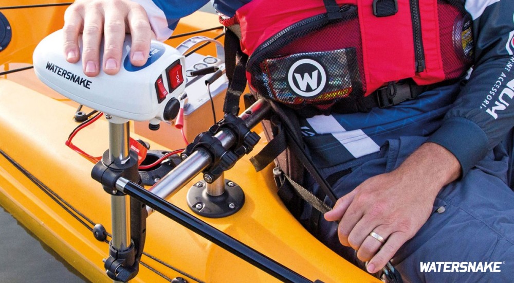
Tell me the width of the black buckle at (393,94) in the real world. No need to be exact. Answer: 0.04m
So how far away from us is the white plastic housing at (107,87) in this picture? No need to be exact. Answer: 0.91m
How long is the black buckle at (393,94) please? No need to be exact. Answer: 0.07m
If you measured the metal base plate at (215,202) with a tape, what would you get along its longest side? No need to be exact. Answer: 0.10m
So how far away from us is the black buckle at (393,94) in this picture? No need to be exact. Answer: 1.21m
